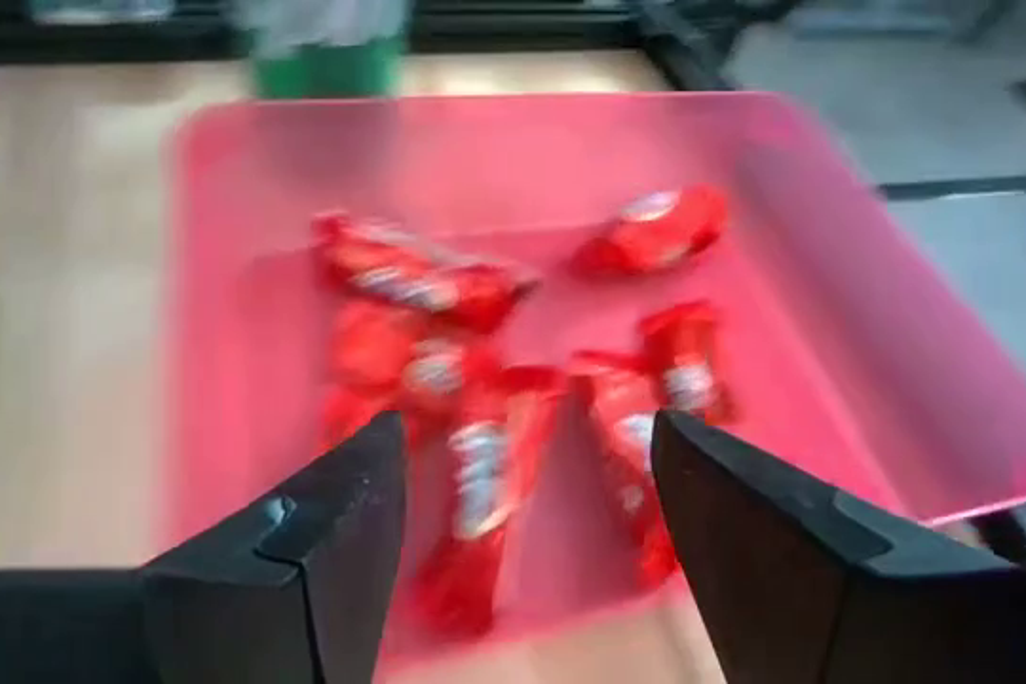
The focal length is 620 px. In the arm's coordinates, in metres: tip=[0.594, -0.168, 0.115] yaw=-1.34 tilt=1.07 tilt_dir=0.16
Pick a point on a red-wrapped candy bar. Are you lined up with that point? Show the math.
Red-wrapped candy bar: at (616, 388)
Going straight down, the gripper lands at: (480, 603)
Error right in the picture ≈ 0.048 m
Error up in the picture ≈ 0.076 m
Picture right, in the arm's axes = (cos(yaw), sin(yaw)) = (cos(-1.34), sin(-1.34)) = (0.229, -0.973)
Picture up, in the arm's axes = (-sin(yaw), cos(yaw)) = (0.973, 0.229)
Move = error right × picture right + error up × picture up = 0.048 × (0.229, -0.973) + 0.076 × (0.973, 0.229) = (0.085, -0.029) m
Goal = tip + move = (0.594, -0.168) + (0.085, -0.029) = (0.679, -0.197) m
Distance to move = √(0.085² + (-0.029)²) = 0.090 m
Lined up (within 0.02 m)? 0.090 ≥ 0.02, so no
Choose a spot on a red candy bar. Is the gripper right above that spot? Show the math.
Red candy bar: at (667, 227)
Going straight down, the gripper lands at: (480, 603)
Error right in the picture ≈ 0.077 m
Error up in the picture ≈ 0.158 m
Picture right, in the arm's axes = (cos(yaw), sin(yaw)) = (cos(-1.34), sin(-1.34)) = (0.229, -0.973)
Picture up, in the arm's axes = (-sin(yaw), cos(yaw)) = (0.973, 0.229)
Move = error right × picture right + error up × picture up = 0.077 × (0.229, -0.973) + 0.158 × (0.973, 0.229) = (0.171, -0.039) m
Goal = tip + move = (0.594, -0.168) + (0.171, -0.039) = (0.765, -0.207) m
Distance to move = √(0.171² + (-0.039)²) = 0.175 m
Lined up (within 0.02 m)? 0.175 ≥ 0.02, so no
